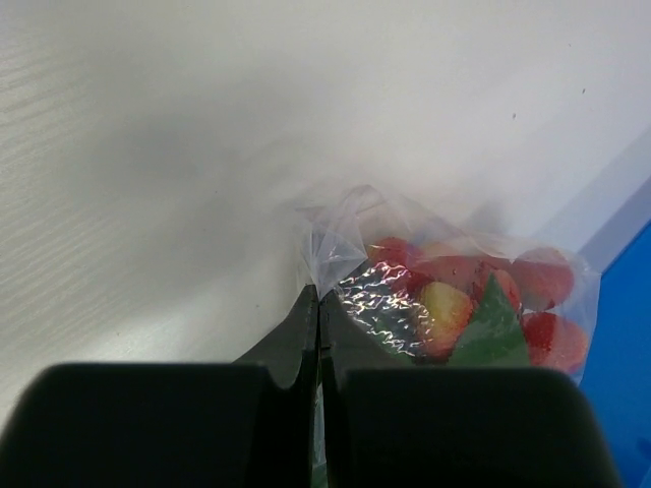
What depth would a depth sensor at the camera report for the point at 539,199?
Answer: approximately 0.320 m
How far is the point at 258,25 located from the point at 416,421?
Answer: approximately 0.188 m
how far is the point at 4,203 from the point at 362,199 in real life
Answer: approximately 0.160 m
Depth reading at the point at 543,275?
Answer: approximately 0.221 m
